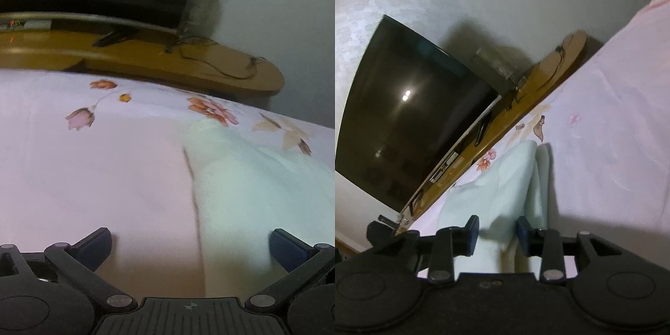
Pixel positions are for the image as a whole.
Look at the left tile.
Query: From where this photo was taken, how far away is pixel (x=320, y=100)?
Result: about 114.5cm
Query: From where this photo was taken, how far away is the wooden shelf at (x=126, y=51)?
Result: about 61.4cm
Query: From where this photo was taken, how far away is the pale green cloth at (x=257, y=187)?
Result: about 17.8cm
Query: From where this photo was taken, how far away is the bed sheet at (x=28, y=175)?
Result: about 17.3cm
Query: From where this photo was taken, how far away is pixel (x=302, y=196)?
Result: about 18.7cm
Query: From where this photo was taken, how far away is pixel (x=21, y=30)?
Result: about 57.8cm
